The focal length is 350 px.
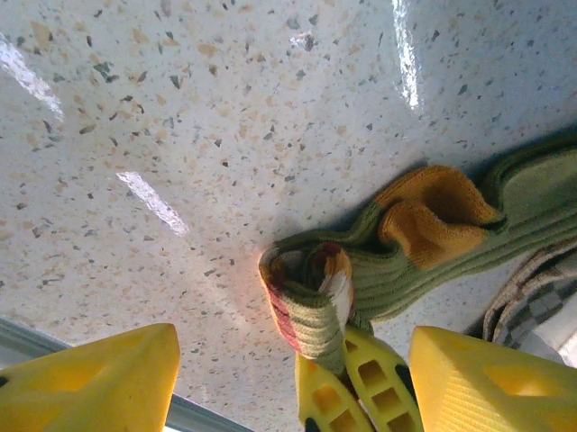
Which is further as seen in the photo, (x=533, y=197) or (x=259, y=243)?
(x=533, y=197)

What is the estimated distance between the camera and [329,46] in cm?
10.6

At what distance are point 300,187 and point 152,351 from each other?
0.263 feet

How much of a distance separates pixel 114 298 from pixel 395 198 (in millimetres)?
125

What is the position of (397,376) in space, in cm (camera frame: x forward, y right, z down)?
(15.1, 4.7, 7.0)

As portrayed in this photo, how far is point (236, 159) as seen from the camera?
0.394 feet

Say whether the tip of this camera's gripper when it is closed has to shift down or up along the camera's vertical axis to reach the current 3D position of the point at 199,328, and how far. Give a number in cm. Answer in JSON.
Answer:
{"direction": "down", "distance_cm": 2.1}

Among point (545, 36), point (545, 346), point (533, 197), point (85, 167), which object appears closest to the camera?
point (85, 167)

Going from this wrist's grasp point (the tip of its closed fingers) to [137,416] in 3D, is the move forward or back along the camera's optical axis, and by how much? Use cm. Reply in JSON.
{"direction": "back", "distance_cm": 2.2}

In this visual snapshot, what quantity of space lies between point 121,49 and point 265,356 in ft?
0.58

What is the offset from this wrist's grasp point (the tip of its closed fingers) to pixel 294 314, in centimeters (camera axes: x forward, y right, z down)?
(4.0, 0.1, 0.3)

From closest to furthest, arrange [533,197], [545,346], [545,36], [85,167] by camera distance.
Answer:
[85,167], [545,36], [533,197], [545,346]

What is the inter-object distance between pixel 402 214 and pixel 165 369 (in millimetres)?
113

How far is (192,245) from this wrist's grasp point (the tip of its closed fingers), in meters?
0.06

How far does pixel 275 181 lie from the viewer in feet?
0.43

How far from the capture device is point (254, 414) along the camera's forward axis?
0.838 feet

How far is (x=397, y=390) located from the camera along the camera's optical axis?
148 mm

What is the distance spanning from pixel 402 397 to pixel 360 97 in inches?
4.81

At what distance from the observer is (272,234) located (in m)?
0.15

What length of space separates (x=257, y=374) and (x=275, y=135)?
0.16 m

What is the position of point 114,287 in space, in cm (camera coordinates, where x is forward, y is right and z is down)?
(13.7, -6.9, 2.8)

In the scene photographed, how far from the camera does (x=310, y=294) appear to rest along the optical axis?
129 millimetres

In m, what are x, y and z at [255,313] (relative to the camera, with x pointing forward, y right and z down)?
(0.179, -0.017, 0.050)

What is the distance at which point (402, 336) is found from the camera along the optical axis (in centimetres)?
25.5

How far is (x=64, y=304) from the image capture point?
0.13 meters

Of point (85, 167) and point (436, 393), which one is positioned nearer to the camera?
point (436, 393)

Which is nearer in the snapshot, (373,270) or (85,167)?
(85,167)
